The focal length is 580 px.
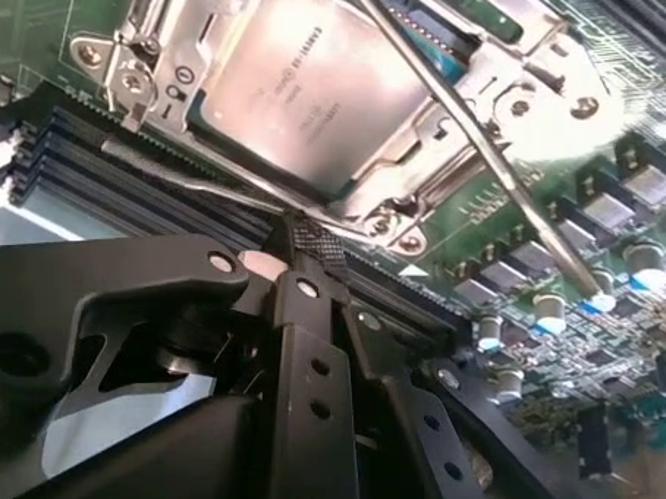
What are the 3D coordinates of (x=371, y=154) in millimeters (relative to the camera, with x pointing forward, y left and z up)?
(133, -9, 21)

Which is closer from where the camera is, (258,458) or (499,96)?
(258,458)

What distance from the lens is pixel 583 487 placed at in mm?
201

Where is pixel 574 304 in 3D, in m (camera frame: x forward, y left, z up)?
(0.169, -0.068, -0.016)

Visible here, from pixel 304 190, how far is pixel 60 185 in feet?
0.244

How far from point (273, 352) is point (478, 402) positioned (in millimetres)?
48

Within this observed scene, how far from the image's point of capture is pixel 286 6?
4.31 inches

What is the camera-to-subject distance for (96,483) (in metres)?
0.060

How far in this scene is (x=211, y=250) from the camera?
0.112 m

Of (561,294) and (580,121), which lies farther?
(561,294)

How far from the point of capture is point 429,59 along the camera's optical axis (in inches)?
4.24

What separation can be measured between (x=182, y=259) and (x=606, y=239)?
0.344 ft

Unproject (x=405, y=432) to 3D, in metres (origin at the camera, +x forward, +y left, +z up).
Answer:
(0.088, -0.011, -0.028)

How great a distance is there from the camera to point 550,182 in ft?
0.454

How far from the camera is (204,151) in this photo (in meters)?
0.144

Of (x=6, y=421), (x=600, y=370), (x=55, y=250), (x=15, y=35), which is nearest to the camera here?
(x=6, y=421)

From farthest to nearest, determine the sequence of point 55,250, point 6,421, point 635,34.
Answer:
point 635,34
point 55,250
point 6,421

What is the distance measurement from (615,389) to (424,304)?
7.3 cm

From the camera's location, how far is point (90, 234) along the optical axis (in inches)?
7.11

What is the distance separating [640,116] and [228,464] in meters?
0.105

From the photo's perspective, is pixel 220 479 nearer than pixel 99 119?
Yes

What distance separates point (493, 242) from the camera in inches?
6.18

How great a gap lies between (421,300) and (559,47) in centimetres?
8.7
